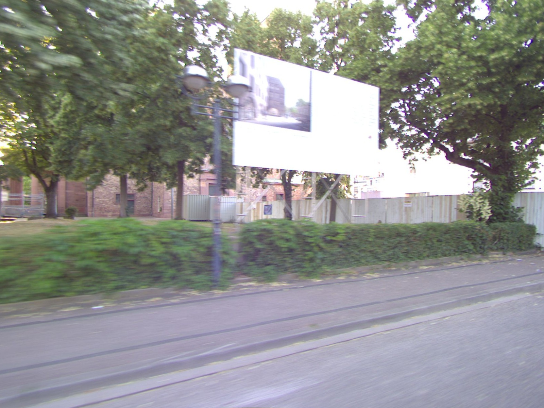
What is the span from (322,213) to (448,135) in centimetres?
999

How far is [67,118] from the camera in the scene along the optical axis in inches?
837

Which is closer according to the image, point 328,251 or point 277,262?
point 277,262

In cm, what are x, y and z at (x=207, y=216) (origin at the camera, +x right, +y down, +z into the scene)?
(-688, 122, 3493)

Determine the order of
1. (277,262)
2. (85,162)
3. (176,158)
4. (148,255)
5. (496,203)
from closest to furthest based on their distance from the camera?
(148,255) < (277,262) < (85,162) < (496,203) < (176,158)

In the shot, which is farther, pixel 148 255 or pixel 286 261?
pixel 286 261

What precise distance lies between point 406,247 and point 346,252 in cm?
215

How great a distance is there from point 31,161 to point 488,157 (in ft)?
124

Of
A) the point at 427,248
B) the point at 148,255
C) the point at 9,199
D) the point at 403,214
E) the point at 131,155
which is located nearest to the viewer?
the point at 148,255

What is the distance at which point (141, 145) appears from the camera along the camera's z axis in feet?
42.6

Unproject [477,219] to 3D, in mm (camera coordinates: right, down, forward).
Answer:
(7653, 540, 12922)

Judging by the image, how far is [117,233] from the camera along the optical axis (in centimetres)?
516

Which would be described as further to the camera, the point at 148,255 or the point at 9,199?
the point at 9,199

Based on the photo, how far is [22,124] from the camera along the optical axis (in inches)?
1028

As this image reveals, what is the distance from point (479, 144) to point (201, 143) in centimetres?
1226

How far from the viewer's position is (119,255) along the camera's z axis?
5.27m

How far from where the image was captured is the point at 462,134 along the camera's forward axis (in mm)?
14410

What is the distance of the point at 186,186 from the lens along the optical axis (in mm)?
47001

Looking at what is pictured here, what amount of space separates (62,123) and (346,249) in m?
21.0

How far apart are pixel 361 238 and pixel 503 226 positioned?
6670 mm

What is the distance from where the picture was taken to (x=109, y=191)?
4735cm

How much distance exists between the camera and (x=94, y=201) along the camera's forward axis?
46.2 meters

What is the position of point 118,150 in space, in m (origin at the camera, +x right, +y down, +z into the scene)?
(-5.76, -1.94, 12.29)
